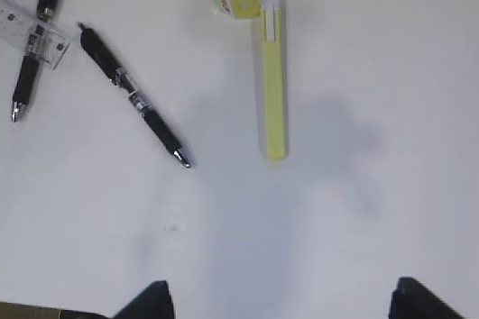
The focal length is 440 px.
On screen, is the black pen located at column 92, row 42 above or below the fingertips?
above
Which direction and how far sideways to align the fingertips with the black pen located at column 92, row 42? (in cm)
left: 14.4 centimeters
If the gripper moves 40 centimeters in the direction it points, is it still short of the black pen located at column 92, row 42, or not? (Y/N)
N
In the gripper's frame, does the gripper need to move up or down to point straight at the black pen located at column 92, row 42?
up
